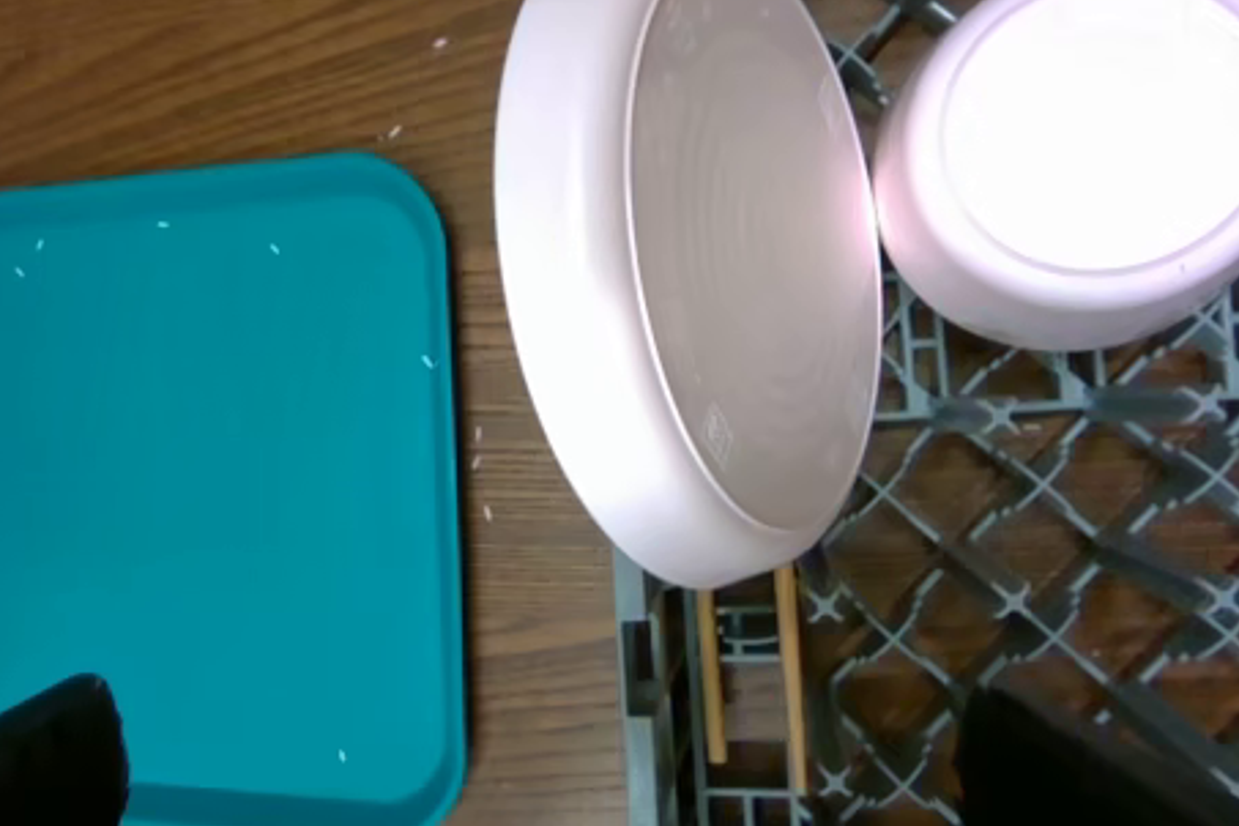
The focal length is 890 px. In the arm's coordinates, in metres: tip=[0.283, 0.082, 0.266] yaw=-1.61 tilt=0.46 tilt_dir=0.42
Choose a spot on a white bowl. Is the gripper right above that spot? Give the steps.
White bowl: pixel (1100, 132)
Spot straight below the gripper: (649, 546)
Gap right in the image ≈ 0.115 m
Gap up in the image ≈ 0.106 m
Image right, in the arm's axes = (cos(yaw), sin(yaw)) = (cos(-1.61), sin(-1.61)) = (-0.039, -0.999)
Image up, in the arm's axes = (-sin(yaw), cos(yaw)) = (0.999, -0.039)
Move = gap right · image right + gap up · image up = 0.115 · (-0.039, -0.999) + 0.106 · (0.999, -0.039) = (0.101, -0.119) m
New position = tip + move = (0.283, 0.082) + (0.101, -0.119) = (0.384, -0.037) m
Distance to move = √(0.101² + (-0.119)²) = 0.156 m
Lined up (within 0.02 m)? 0.156 ≥ 0.02, so no
